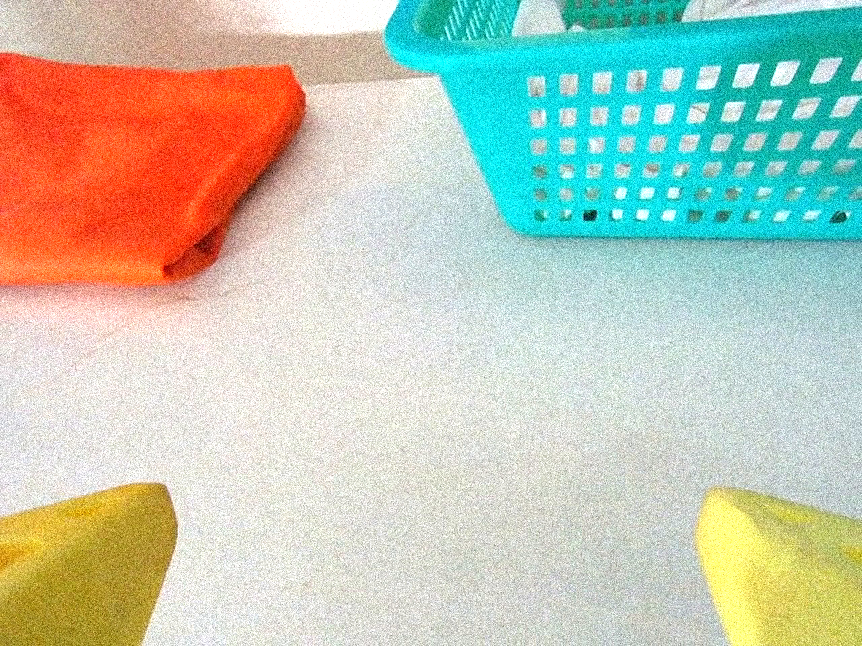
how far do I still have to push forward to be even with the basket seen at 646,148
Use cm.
13 cm
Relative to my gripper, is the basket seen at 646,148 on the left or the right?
Right
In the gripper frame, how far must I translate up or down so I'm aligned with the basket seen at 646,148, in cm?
4 cm up
